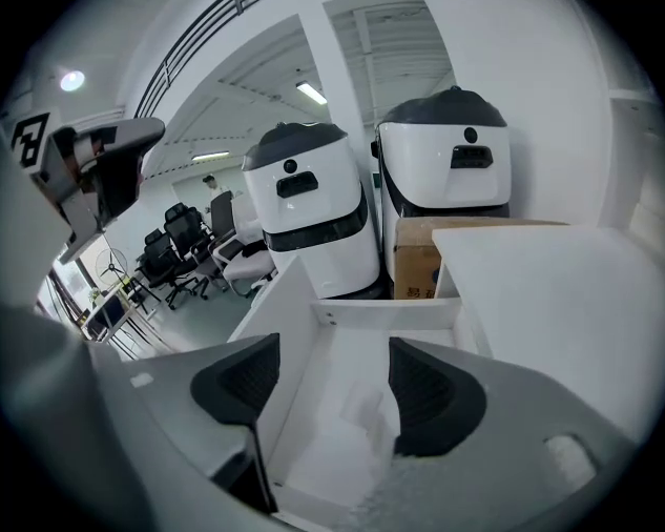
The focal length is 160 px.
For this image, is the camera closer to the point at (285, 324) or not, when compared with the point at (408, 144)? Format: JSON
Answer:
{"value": true}
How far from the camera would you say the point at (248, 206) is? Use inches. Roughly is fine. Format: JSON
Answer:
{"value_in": 49}
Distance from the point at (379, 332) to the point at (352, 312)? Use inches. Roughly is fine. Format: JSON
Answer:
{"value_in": 3}
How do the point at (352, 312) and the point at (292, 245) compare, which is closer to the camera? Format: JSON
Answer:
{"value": "point at (352, 312)"}
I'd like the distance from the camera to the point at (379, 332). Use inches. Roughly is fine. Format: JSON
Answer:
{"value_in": 12}
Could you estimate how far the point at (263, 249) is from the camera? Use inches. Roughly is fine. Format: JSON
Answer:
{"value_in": 47}
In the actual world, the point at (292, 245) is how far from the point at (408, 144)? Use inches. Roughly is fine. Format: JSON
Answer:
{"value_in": 24}
